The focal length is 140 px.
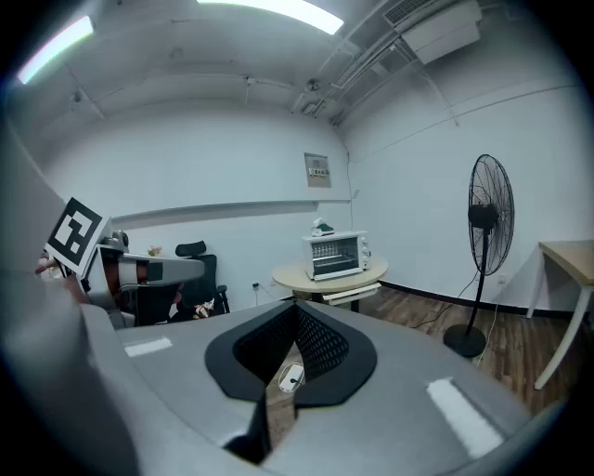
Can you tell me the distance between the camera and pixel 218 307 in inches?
44.38

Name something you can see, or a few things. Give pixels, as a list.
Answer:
- toaster oven [335, 257]

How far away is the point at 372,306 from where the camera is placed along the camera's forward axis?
153.2 centimetres

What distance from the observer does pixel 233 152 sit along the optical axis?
4.950ft

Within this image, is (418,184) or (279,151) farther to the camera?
(279,151)

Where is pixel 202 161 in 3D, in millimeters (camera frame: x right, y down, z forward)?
(-1118, -851, 1358)

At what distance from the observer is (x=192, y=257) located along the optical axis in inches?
53.91

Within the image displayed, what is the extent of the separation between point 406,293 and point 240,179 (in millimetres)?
2687

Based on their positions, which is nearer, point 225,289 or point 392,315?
point 225,289

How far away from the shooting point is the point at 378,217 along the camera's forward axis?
1.95 metres

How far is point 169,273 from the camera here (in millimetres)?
116

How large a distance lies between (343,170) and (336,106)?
3.804 ft

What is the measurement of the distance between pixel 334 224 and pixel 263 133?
5.642ft

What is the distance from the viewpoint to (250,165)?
1.60m

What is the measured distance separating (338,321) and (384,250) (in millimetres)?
2242

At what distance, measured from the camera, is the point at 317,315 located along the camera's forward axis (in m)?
0.08

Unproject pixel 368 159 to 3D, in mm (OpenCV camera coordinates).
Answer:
(1121, -1184, 1952)

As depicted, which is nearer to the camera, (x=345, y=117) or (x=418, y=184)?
(x=418, y=184)
